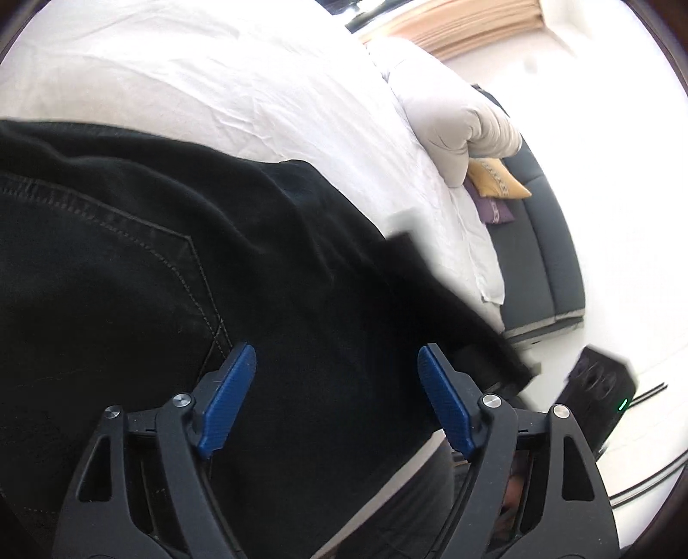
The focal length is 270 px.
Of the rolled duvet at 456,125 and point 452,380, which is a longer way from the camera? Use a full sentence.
For the rolled duvet at 456,125 versus point 452,380, the deeper object is the rolled duvet at 456,125.
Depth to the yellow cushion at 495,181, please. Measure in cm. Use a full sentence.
The camera sees the yellow cushion at 495,181 at a depth of 136.1 cm.
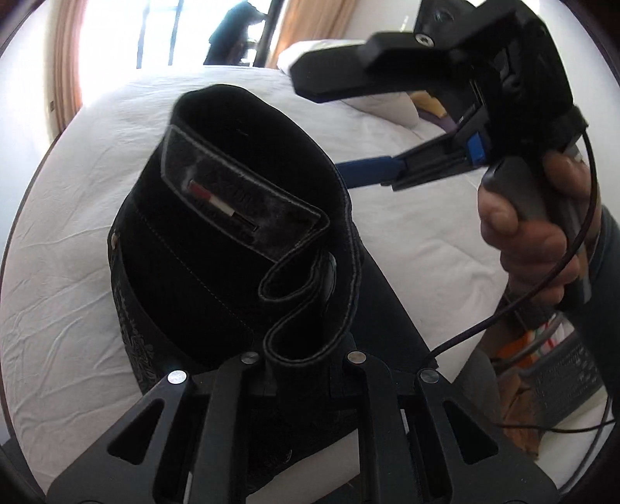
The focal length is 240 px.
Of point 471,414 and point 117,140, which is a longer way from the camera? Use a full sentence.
For point 471,414 versus point 117,140, the deeper object is point 117,140.
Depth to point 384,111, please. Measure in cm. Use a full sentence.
The camera sees point 384,111 at a depth of 102.4 cm.
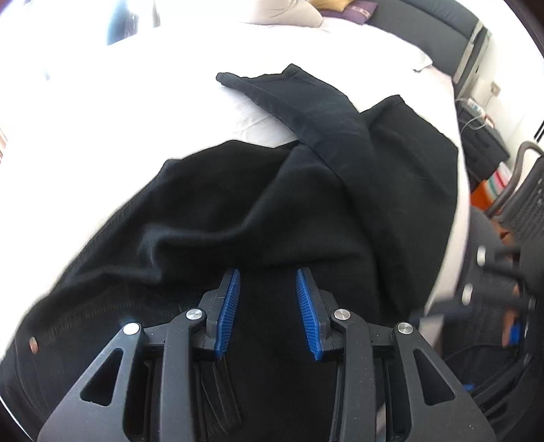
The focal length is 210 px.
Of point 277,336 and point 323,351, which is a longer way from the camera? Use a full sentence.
For point 277,336 versus point 323,351, the deeper object is point 277,336.
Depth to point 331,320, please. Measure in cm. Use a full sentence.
The camera sees point 331,320 at a depth of 7.4 cm.
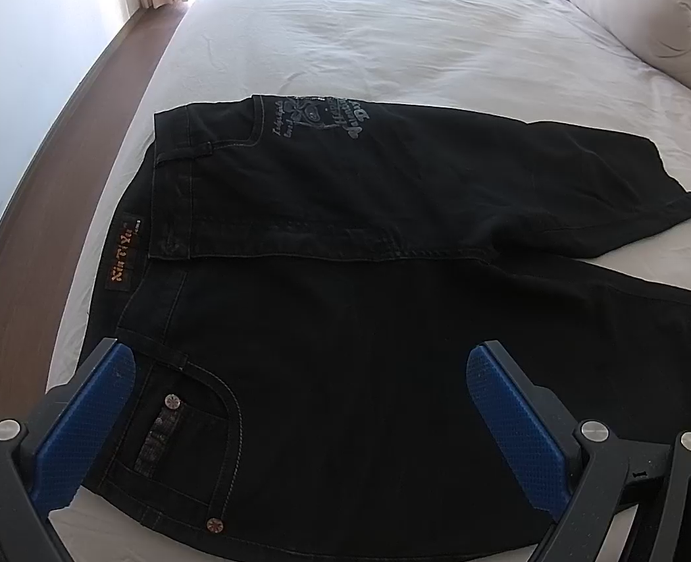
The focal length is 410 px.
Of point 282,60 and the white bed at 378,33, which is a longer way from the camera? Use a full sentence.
For point 282,60 versus the white bed at 378,33, the deeper object is the white bed at 378,33.
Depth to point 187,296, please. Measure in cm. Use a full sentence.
The camera sees point 187,296 at a depth of 28.0 cm.
